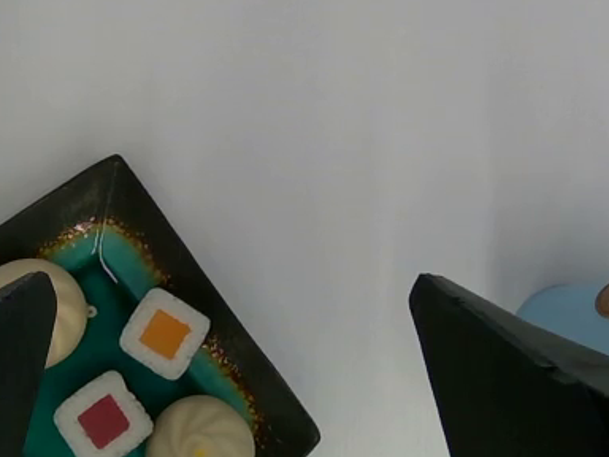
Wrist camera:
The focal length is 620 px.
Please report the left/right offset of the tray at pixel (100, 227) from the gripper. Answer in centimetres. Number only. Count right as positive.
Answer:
-8.2
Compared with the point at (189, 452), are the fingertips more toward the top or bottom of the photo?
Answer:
Top.
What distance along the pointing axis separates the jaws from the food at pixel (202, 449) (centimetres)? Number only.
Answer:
3.1
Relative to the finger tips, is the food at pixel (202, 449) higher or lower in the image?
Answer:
Lower.
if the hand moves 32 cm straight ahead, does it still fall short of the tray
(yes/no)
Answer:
No.
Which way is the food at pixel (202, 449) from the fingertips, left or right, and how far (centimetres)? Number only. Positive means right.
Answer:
-2.0
